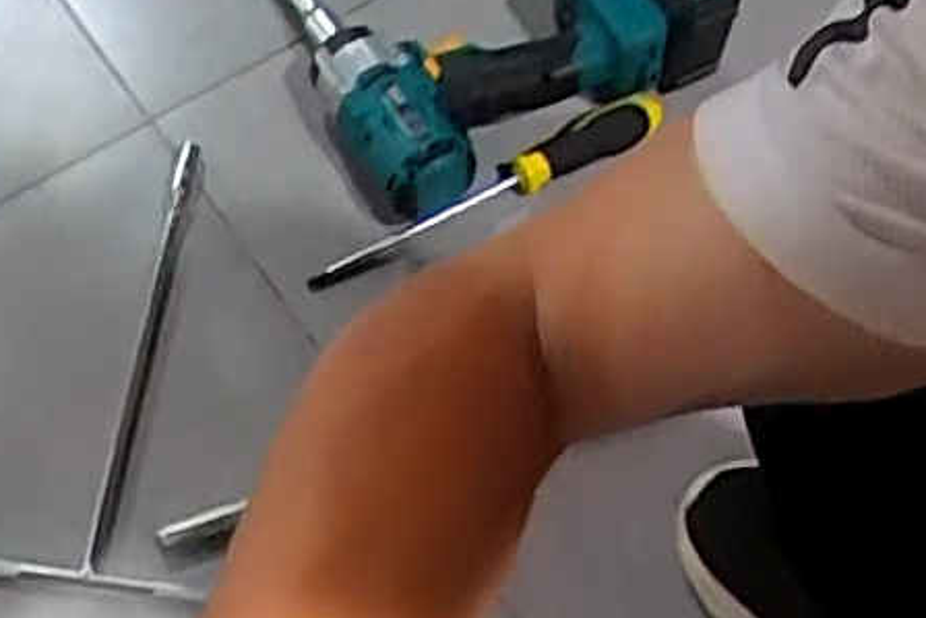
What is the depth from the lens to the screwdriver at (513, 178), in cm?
76.3
